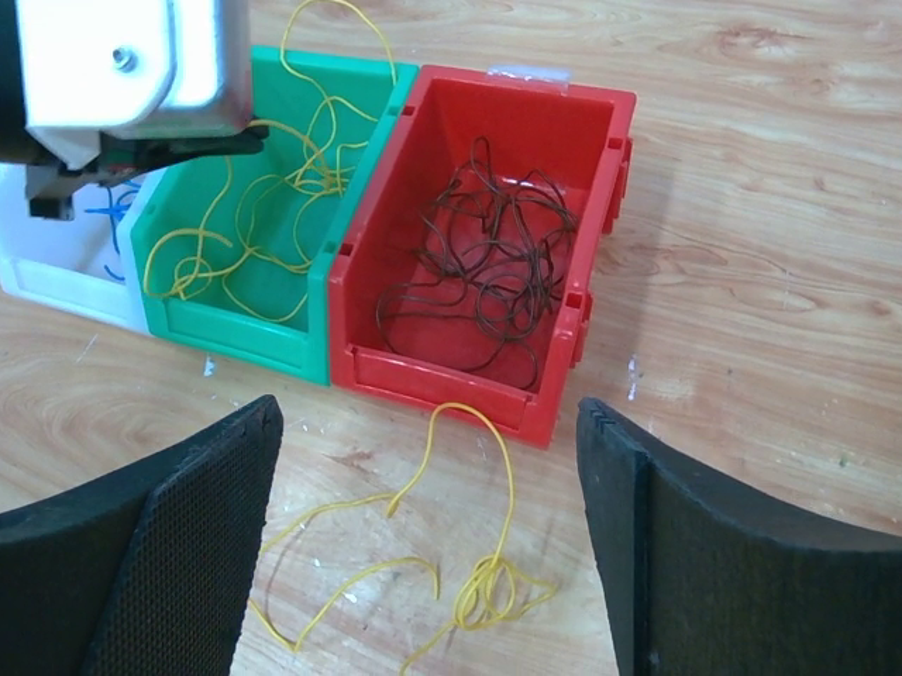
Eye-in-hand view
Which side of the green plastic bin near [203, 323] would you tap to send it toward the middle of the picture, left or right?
Left

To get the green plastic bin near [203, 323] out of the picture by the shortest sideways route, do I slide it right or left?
Left

